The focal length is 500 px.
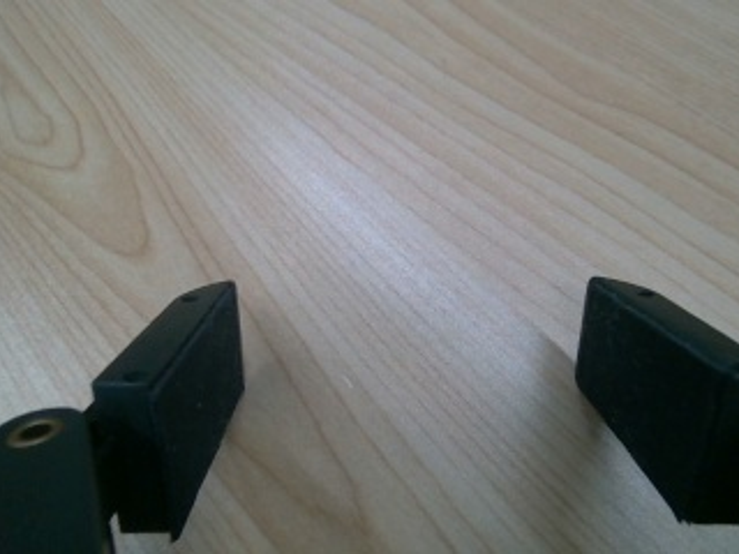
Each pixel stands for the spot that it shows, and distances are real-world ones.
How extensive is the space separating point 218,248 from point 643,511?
10.9cm

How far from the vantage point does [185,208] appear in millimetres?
129

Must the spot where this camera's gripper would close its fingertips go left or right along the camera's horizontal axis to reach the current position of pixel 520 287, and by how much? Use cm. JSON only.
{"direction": "right", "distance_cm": 2.8}

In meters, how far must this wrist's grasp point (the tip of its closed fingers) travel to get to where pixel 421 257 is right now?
0.02

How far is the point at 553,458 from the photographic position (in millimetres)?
102

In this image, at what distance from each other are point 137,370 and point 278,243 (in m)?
0.07

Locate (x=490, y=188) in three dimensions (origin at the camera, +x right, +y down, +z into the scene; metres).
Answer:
(0.032, -0.024, 0.134)

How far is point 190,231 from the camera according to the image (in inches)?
4.95

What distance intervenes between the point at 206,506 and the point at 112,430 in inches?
1.77

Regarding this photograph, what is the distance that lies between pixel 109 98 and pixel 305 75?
0.191 feet

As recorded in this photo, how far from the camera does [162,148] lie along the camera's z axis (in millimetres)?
138

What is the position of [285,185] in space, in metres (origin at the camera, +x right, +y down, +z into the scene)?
(-0.022, -0.024, 0.133)

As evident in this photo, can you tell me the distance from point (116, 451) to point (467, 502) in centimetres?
6.7

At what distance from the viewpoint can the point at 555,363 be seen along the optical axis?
11.2 centimetres

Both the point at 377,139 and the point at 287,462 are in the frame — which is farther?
the point at 377,139

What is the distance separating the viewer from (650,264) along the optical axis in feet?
0.41

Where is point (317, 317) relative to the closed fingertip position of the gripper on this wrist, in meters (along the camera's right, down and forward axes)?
(-0.021, 0.003, 0.003)

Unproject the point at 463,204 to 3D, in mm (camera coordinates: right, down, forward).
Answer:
(24, -19, 131)

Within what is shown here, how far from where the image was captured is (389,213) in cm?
12.9

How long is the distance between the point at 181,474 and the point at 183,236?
0.240 ft

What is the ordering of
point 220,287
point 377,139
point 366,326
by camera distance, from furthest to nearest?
1. point 377,139
2. point 366,326
3. point 220,287

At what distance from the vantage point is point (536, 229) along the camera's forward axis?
12.8 cm

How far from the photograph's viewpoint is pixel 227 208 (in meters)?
0.13

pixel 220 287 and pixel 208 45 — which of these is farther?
pixel 208 45

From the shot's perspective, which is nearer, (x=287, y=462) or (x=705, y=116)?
(x=287, y=462)

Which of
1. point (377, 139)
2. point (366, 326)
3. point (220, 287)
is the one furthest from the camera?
point (377, 139)

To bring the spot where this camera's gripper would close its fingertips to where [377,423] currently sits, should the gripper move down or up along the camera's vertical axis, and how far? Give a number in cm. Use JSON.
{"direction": "down", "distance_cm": 2.4}
